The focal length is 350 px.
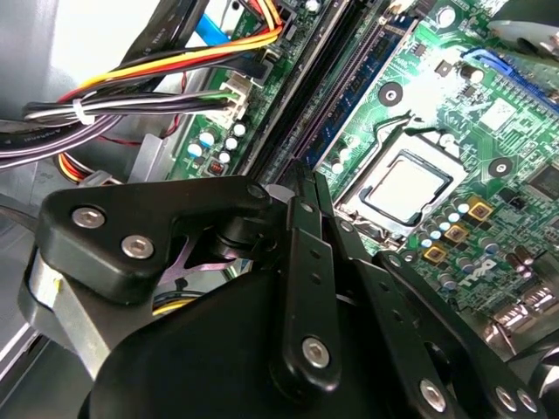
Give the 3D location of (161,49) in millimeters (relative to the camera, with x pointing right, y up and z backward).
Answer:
(-41, 55, -120)

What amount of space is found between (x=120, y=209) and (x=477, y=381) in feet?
0.313

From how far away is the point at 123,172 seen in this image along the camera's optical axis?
21.9 cm

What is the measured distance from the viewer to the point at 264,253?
0.115 metres

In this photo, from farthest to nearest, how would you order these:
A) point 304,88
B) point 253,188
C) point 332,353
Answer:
point 304,88 > point 253,188 > point 332,353

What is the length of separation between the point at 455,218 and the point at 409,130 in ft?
0.199

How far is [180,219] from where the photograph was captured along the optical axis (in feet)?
0.300

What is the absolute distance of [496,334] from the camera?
0.239m

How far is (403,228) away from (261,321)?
0.151m

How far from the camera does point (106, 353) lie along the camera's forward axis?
0.064 metres

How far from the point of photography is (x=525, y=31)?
113mm

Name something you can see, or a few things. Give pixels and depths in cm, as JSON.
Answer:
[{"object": "ram stick", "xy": [354, 99], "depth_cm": 16.9}]

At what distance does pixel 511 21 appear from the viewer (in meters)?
0.116

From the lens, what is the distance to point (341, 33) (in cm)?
15.1

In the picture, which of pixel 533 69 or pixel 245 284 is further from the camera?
pixel 533 69

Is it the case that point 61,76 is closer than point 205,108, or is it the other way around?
point 205,108

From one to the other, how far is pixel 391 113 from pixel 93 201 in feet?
0.481

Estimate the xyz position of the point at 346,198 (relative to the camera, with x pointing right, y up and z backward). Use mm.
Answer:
(39, 5, -199)
